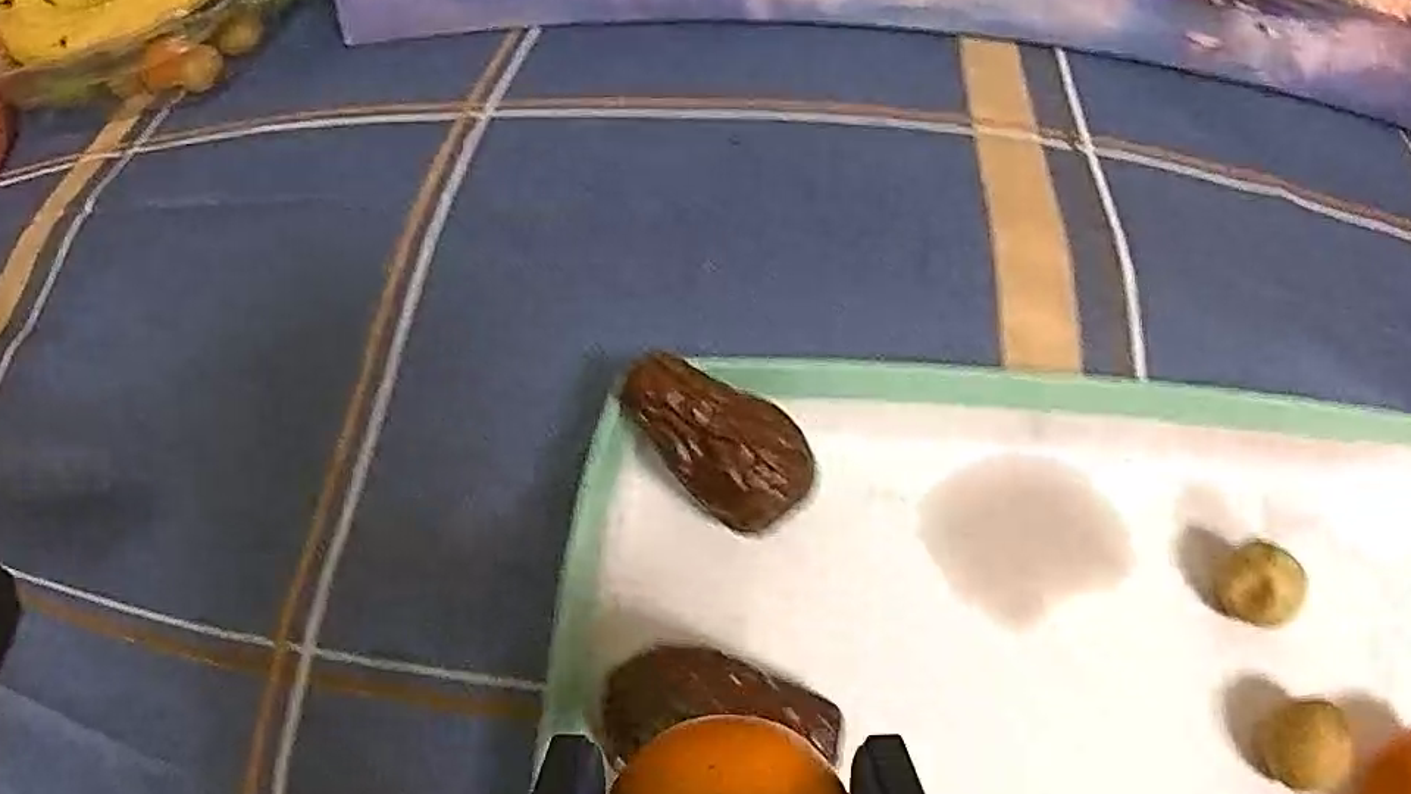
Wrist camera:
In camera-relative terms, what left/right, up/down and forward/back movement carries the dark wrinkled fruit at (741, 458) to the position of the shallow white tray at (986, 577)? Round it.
7cm to the right; 3cm down; 2cm forward
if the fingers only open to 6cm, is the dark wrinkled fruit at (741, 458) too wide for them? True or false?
false
